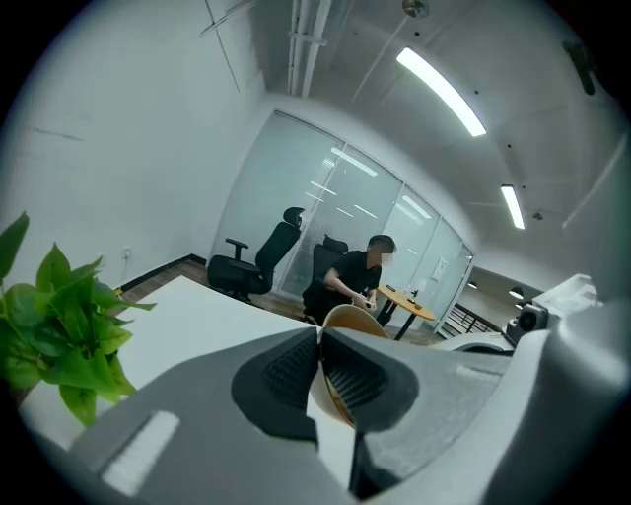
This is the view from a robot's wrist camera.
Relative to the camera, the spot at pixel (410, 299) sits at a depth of 1.79 m.
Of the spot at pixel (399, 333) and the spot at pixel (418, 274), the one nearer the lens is the spot at pixel (399, 333).
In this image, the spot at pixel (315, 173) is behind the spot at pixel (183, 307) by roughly 1.52 m.
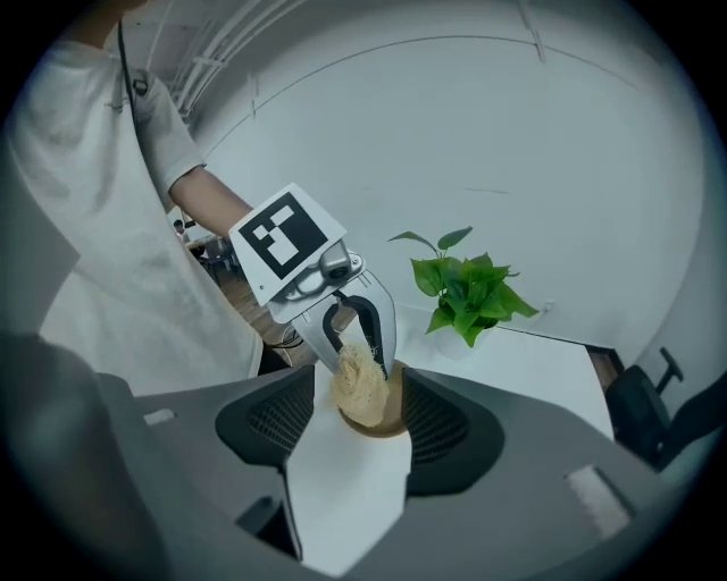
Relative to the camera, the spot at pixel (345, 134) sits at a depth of 1.02 m.
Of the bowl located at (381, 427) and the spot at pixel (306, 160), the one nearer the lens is the bowl located at (381, 427).
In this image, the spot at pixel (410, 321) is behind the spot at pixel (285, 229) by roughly 0.26 m.
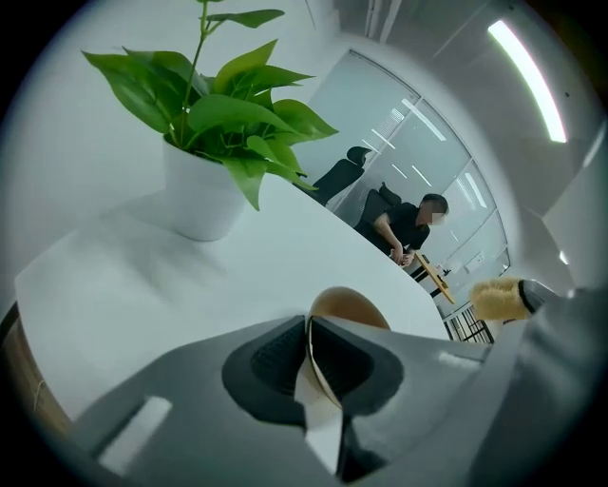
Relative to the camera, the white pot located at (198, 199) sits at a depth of 0.10 m.
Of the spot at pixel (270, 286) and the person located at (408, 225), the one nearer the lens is the spot at pixel (270, 286).
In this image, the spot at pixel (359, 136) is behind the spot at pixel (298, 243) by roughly 1.22 m.
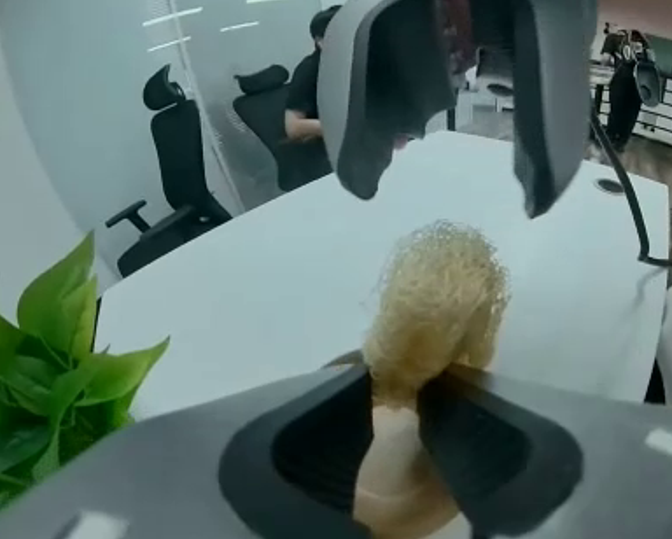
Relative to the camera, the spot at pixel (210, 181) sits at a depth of 1.79 m.
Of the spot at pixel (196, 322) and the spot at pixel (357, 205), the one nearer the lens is the spot at pixel (196, 322).
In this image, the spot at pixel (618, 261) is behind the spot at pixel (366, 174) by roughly 0.10 m.
